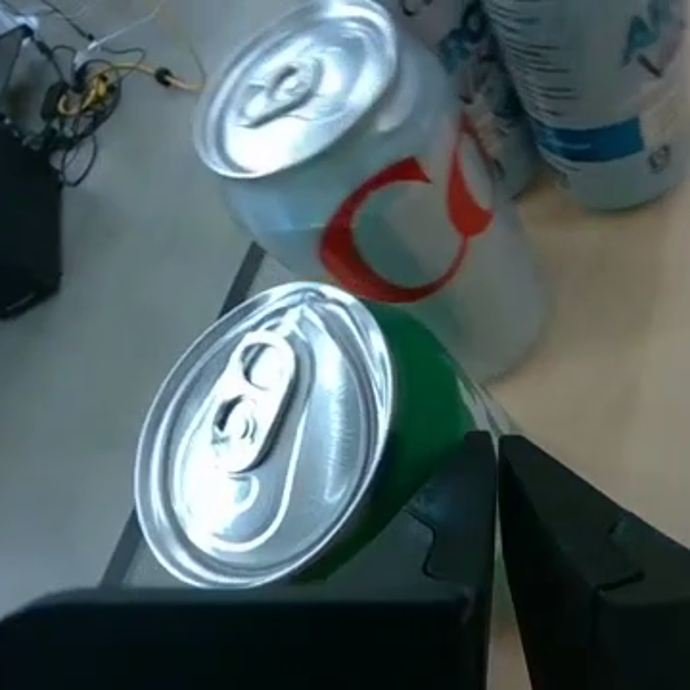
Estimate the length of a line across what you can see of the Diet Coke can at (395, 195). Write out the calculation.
Actual size ≈ 12.5 cm
Endpoints: (242, 51), (539, 331)
Size in pixels = √((539 − 242)² + (331 − 51)²) = 408 px
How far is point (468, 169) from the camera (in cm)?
15.3
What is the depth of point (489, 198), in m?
0.166
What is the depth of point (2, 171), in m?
2.013
